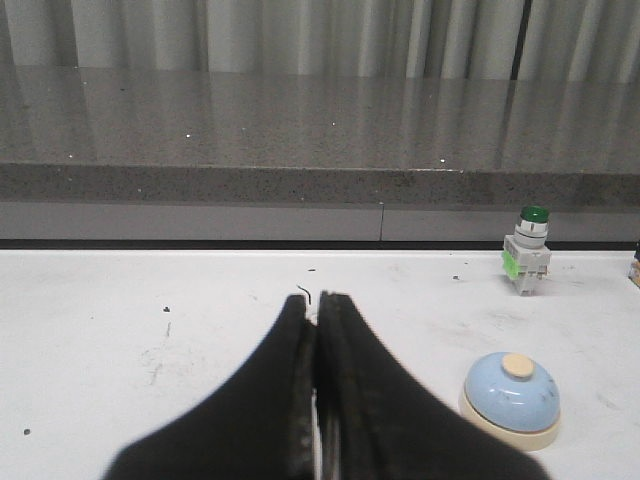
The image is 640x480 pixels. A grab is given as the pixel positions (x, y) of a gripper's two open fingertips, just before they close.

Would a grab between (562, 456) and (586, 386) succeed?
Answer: No

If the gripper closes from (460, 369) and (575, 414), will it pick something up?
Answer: Yes

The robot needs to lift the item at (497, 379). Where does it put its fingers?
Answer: [[454, 387], [570, 421]]

